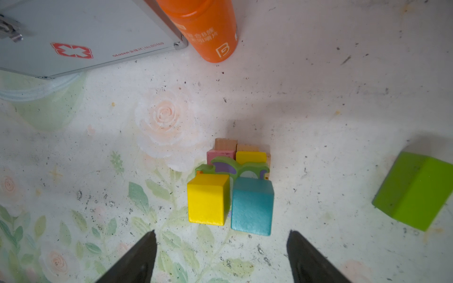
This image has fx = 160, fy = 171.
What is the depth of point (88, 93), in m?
0.246
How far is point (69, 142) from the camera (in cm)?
26.8
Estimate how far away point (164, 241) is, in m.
0.250
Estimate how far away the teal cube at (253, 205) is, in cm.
11.6
